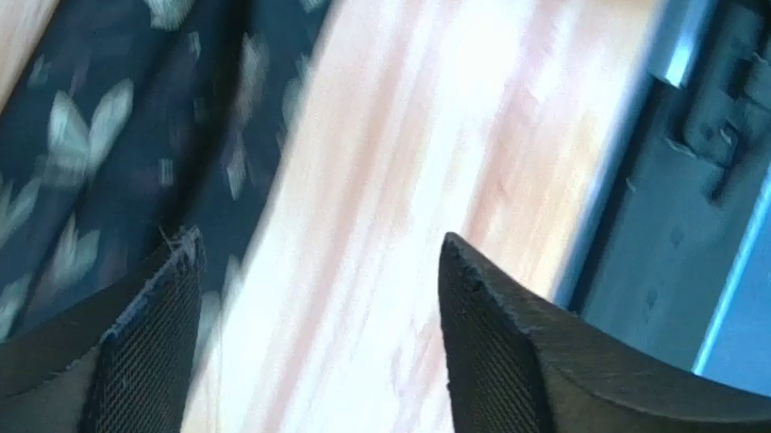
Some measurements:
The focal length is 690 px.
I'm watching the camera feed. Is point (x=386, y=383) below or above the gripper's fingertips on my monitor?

In the shot, point (x=386, y=383) is below the gripper's fingertips.

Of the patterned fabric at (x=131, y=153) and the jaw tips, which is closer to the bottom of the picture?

The jaw tips are nearer the bottom of the picture than the patterned fabric at (x=131, y=153).

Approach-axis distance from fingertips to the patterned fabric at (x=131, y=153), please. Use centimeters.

3 cm forward.

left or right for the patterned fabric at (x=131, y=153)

I'm going with left.

